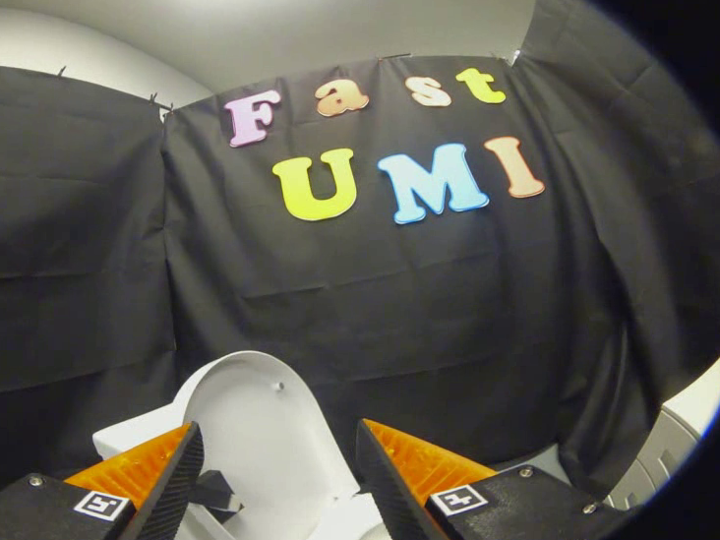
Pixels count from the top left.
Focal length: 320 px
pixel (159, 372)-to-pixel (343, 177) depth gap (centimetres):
30.4
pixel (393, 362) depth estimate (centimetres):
104.3
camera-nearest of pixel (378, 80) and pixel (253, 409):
pixel (253, 409)
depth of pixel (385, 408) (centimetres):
101.6
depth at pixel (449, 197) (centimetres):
114.2
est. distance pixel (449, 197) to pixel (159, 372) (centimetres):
124.7
